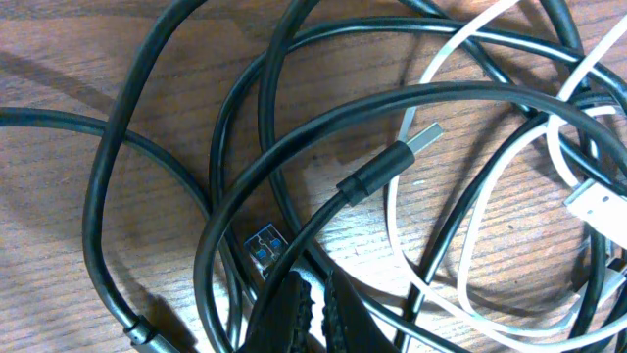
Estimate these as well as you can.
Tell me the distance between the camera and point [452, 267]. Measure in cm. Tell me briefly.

12.4 cm, roughly.

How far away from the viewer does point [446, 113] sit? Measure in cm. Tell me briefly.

Around 11.1 cm.

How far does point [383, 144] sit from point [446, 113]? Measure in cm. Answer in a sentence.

It comes to 2.5 cm.

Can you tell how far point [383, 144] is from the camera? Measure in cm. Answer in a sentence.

I'd estimate 10.9 cm.

